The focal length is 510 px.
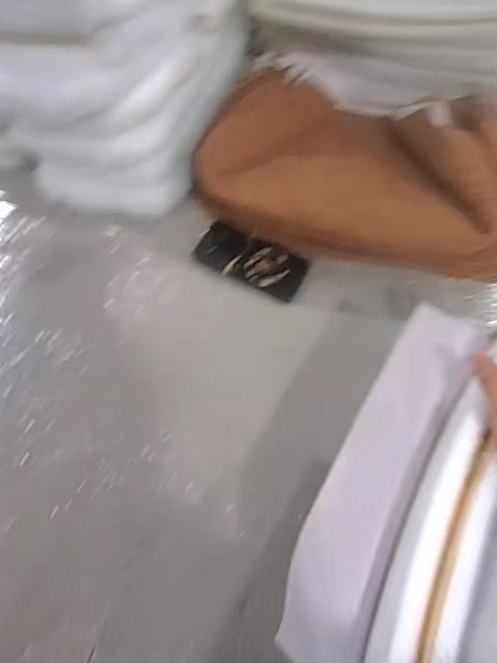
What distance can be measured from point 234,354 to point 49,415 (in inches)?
10.12

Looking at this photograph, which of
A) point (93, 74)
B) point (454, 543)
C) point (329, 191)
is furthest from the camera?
point (329, 191)

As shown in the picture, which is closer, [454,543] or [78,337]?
[454,543]

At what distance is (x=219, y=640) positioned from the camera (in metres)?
0.59

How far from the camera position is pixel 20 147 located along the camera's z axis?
746 mm

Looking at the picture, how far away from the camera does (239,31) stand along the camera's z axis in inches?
31.08

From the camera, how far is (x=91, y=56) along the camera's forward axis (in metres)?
0.55

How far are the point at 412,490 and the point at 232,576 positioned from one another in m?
0.25

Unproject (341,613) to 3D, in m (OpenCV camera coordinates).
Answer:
(0.076, 0.227, 0.447)

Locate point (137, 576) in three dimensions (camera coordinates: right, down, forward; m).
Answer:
(-0.125, 0.270, 0.613)

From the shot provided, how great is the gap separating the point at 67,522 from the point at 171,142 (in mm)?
516

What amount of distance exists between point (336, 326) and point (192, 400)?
0.22 meters

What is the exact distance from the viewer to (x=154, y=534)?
0.63 metres

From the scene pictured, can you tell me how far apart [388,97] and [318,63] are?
139 millimetres

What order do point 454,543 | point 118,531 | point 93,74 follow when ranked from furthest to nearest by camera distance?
1. point 118,531
2. point 93,74
3. point 454,543

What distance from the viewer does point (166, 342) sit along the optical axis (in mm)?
719

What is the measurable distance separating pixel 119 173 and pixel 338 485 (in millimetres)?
505

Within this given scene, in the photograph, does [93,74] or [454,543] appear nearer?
[454,543]

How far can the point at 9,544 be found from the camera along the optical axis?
2.098 feet

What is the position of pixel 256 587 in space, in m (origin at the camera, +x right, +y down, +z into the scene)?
(0.009, 0.278, 0.604)

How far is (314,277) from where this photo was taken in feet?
2.42

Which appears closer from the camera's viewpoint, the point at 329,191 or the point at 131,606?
the point at 131,606

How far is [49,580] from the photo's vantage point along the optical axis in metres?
0.63
